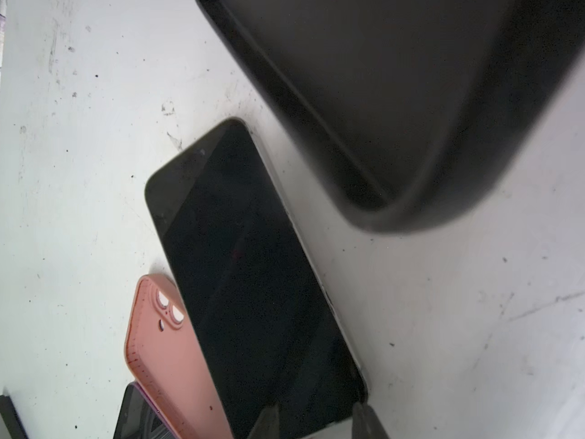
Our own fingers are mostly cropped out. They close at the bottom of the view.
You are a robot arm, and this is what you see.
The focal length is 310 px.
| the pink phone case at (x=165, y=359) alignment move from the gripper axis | left by 10.4 cm, then down by 7.1 cm |
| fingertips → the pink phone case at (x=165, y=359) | 15.9 cm |
